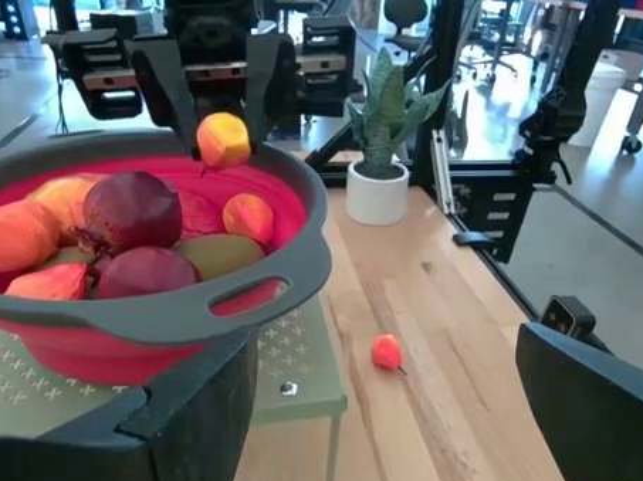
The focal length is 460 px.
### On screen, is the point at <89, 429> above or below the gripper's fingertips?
In the shot, the point at <89, 429> is below the gripper's fingertips.

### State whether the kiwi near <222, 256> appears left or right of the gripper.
Looks like left.

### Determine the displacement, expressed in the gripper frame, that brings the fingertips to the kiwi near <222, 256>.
Go 7.7 cm left, 2.9 cm down and 14.2 cm forward.

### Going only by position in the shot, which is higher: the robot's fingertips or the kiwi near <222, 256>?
The kiwi near <222, 256> is higher in the shot.

